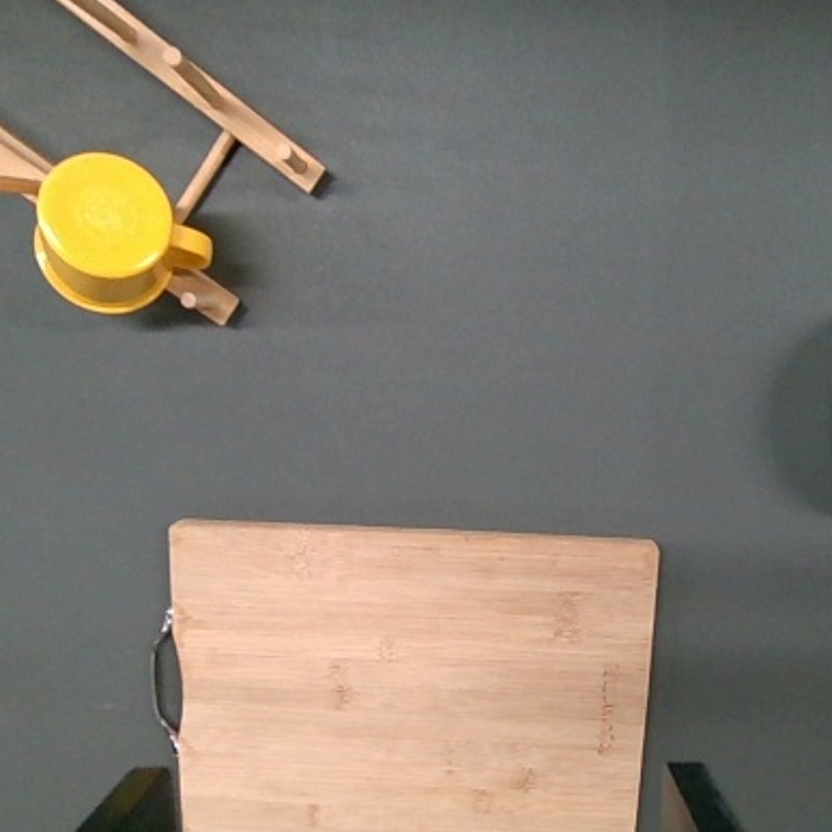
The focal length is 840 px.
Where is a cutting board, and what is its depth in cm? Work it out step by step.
Location: (398, 689)
Edges: (183, 681), (645, 701)
Apparent size = √((645 - 183)² + (701 - 681)²) = 462 px
Physical size ≈ 32.3 cm
Distance = focal length · physical size / apparent size = 840 · 32.3 / 462 = 58.7 cm
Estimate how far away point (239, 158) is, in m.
0.528
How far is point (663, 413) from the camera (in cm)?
54.9
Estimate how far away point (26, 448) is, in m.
0.569
